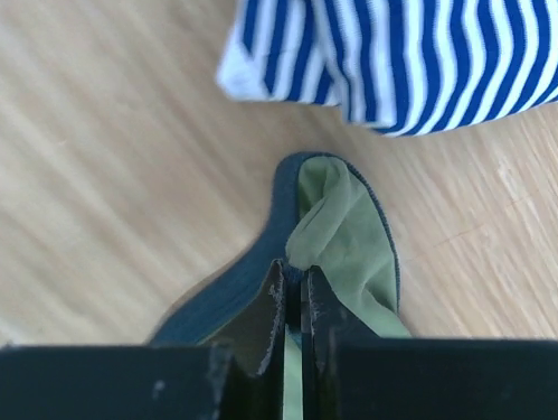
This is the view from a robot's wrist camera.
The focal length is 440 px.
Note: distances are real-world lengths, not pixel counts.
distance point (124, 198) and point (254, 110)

Approx. 5.8 cm

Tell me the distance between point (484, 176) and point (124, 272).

Approx. 15.3 cm

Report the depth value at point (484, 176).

Approx. 18.2 cm

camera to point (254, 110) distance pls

Approx. 16.4 cm

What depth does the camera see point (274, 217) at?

Approx. 17.6 cm

